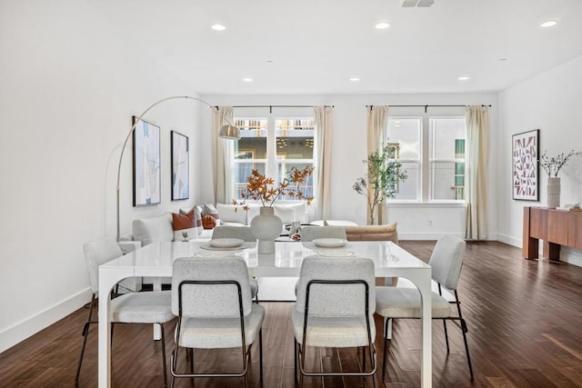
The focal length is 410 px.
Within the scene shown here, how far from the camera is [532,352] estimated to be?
9.32 feet

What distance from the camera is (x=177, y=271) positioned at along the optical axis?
1.96 metres

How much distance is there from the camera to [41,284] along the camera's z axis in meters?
3.30

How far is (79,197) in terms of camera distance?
3797 mm

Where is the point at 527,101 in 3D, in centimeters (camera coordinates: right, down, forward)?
(399, -156, 691)

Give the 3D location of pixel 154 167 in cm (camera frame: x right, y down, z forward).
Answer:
(-185, -36, 554)

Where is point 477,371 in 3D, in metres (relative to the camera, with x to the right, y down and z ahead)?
(1.16, 1.10, 2.55)

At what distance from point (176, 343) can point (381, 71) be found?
17.8 feet

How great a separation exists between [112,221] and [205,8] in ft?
7.89

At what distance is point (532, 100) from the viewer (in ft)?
22.2

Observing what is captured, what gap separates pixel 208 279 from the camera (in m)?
1.95

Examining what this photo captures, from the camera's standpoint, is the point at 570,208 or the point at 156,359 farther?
the point at 570,208

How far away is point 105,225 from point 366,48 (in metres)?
3.76

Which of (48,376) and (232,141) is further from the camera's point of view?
(232,141)

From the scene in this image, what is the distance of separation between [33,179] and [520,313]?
14.0 feet

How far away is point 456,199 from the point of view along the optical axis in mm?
8133

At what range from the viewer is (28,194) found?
3121mm

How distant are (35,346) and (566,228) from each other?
6.02 m

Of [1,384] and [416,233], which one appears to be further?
[416,233]

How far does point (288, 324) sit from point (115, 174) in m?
2.52

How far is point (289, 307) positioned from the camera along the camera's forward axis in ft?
12.7

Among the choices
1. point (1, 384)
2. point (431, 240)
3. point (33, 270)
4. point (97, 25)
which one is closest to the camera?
point (1, 384)

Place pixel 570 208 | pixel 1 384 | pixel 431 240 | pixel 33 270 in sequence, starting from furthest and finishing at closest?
1. pixel 431 240
2. pixel 570 208
3. pixel 33 270
4. pixel 1 384
